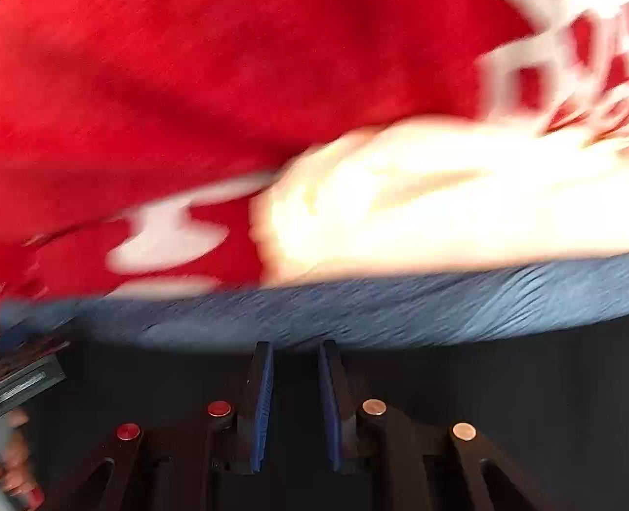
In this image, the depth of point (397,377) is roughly 12.8 centimetres.
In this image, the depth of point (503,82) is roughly 9.9 centimetres.
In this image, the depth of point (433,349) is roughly 13.2 centimetres.
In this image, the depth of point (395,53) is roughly 9.9 centimetres.
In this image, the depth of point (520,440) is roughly 9.4 centimetres.
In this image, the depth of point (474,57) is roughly 9.2 centimetres.
